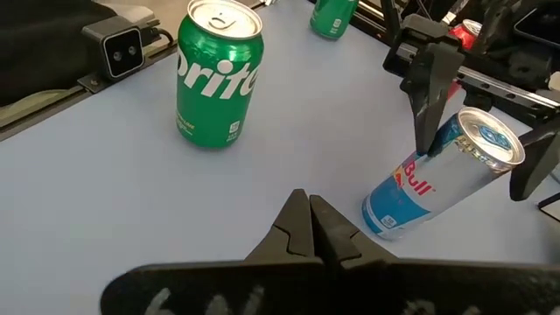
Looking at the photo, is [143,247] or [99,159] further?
[99,159]

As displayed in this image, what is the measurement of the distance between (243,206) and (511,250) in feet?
1.034

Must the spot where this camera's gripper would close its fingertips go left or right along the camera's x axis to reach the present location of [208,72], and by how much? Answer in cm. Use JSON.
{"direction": "left", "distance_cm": 6.5}

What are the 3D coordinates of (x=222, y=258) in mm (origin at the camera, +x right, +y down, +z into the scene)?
(-48, 79, 224)

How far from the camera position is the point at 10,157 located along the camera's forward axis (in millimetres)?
222

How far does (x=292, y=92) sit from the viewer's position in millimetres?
380

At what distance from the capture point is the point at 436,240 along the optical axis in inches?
11.81

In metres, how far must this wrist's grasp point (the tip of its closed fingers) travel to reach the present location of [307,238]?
0.040

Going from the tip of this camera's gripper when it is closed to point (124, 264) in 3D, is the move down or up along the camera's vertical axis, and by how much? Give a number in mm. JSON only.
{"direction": "down", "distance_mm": 57}

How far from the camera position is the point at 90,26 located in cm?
26.0

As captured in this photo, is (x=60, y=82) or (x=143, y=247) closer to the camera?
(x=143, y=247)

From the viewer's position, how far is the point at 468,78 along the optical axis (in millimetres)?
221

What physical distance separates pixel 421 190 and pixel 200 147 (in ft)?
0.668

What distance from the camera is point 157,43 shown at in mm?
339

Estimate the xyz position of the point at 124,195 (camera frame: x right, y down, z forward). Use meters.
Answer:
(-0.130, 0.029, 0.231)

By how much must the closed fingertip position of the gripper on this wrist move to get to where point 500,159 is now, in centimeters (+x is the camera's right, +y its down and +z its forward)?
(12.9, -1.9, 7.0)

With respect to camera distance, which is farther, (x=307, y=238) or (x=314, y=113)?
(x=314, y=113)

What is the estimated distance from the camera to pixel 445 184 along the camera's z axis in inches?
8.17

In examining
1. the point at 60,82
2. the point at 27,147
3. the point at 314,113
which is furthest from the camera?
the point at 314,113

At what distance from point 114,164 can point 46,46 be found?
16.7cm

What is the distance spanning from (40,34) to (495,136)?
0.437m

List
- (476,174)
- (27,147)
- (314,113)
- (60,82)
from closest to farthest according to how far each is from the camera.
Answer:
1. (476,174)
2. (27,147)
3. (60,82)
4. (314,113)

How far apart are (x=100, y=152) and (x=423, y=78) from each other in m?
0.276

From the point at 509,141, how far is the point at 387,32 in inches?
17.02

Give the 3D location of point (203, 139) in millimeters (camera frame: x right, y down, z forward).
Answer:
(-74, -19, 265)

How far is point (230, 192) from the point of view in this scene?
0.858 ft

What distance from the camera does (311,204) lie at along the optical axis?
0.092 meters
